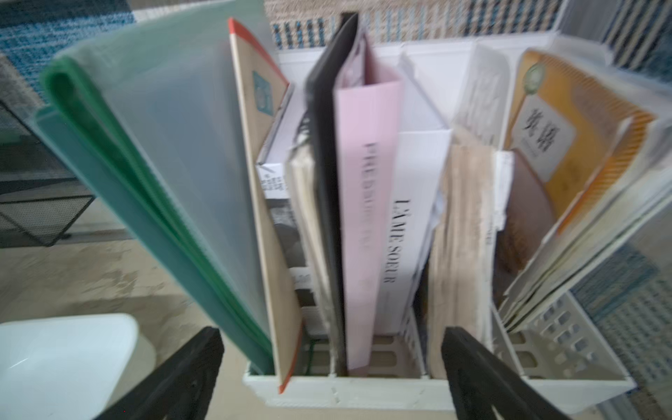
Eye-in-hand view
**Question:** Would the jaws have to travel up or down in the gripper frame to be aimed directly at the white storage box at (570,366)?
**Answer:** down

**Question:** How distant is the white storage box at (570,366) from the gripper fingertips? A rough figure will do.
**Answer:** 30 centimeters

